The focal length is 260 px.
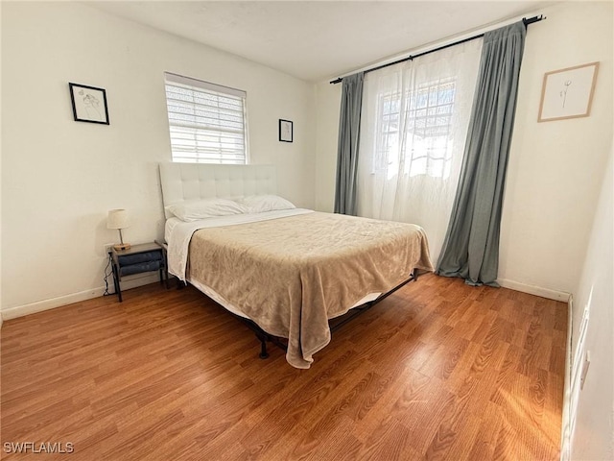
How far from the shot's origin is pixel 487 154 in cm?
272

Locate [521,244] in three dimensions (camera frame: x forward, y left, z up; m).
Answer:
(2.73, -2.27, -0.15)

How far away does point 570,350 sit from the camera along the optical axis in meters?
1.74

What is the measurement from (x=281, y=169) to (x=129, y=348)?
9.97 feet

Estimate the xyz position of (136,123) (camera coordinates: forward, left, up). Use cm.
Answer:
(270, 178, 112)

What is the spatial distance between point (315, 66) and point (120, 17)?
2.25 metres

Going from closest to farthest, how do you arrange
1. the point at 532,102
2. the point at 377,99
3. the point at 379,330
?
the point at 379,330 → the point at 532,102 → the point at 377,99

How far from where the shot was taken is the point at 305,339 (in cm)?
146

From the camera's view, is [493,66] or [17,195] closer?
[17,195]

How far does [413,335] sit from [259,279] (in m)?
1.29

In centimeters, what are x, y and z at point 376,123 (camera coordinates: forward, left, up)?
(362, -98, 150)

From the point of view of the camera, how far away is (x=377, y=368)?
1666 mm

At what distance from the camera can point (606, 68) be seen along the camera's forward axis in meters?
2.16

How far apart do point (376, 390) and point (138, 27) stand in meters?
3.78

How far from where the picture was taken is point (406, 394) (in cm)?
146

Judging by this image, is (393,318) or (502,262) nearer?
(393,318)

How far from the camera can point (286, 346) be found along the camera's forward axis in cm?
170

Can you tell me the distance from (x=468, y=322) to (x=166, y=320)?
258 centimetres

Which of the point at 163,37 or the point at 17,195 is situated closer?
the point at 17,195

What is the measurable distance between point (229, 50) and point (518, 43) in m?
3.08

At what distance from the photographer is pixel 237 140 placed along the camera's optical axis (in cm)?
358

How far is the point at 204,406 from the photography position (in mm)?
1387

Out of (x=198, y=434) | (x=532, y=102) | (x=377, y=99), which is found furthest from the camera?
(x=377, y=99)
